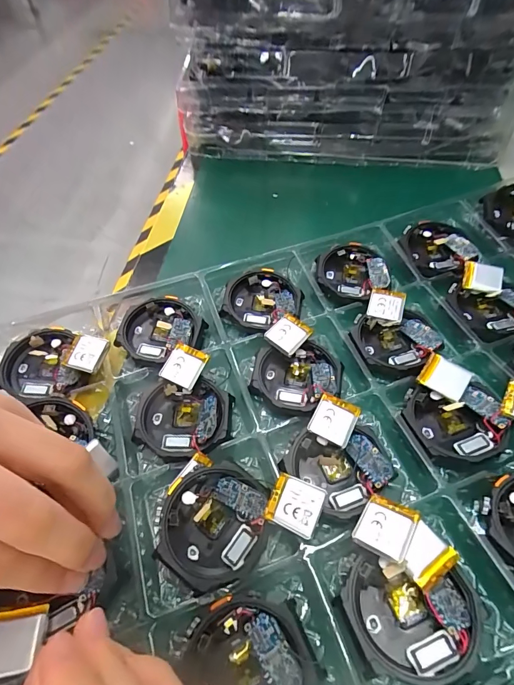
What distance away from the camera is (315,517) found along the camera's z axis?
16.0 centimetres

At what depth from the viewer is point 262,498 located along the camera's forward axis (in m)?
0.171

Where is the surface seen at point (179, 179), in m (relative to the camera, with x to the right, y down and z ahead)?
(-0.334, -0.707, 1.608)

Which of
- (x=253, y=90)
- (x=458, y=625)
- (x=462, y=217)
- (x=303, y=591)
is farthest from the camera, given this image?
(x=253, y=90)

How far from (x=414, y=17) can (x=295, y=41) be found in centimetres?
9.1

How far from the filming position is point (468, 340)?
0.769 ft

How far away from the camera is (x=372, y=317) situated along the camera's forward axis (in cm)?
23.5

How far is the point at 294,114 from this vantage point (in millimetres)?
328

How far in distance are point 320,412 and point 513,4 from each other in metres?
0.346

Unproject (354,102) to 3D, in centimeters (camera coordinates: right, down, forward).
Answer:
(8.3, -20.3, 31.5)

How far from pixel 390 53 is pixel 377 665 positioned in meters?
0.382

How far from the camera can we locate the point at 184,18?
0.306 meters

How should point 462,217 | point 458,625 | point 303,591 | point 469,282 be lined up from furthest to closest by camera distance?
1. point 462,217
2. point 469,282
3. point 303,591
4. point 458,625

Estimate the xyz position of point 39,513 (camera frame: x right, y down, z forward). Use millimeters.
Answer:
(-76, 60, 130)

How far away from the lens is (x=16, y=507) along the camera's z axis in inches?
4.93

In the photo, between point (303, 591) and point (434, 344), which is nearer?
point (303, 591)

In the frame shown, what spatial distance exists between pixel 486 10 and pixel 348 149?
0.419 feet

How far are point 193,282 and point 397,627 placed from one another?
211 millimetres

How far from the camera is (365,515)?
0.162 metres

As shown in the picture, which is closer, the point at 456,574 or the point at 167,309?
the point at 456,574

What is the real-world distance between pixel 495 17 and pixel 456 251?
0.186 metres

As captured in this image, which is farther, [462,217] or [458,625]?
[462,217]

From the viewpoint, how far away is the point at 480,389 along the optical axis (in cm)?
20.3
